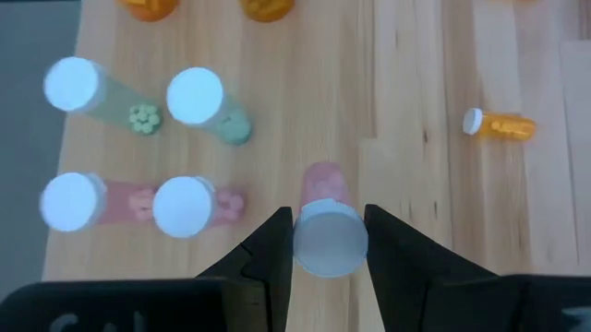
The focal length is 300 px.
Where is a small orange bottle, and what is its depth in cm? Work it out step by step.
Location: (501, 125)
Edge pixels: (464, 120), (534, 128)
Size in pixels = √((534 − 464)² + (128 − 120)²) = 70 px
True size ≈ 6.8 cm
Depth = focal length × true size / size in pixels = 300 × 6.8 / 70 = 29.1 cm
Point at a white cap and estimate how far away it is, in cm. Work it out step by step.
Location: (331, 240)
Edge pixels: (331, 199), (331, 277)
Size in pixels = 277 − 199 = 78 px
True size ≈ 2.5 cm
Depth = focal length × true size / size in pixels = 300 × 2.5 / 78 = 9.6 cm
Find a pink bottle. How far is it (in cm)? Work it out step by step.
Location: (85, 199)
Edge pixels: (97, 176), (97, 223)
Size in pixels = 223 − 176 = 47 px
True size ≈ 2.1 cm
Depth = focal length × true size / size in pixels = 300 × 2.1 / 47 = 13.4 cm
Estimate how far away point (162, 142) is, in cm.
19.5
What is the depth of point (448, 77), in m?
0.33
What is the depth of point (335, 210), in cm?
9.6
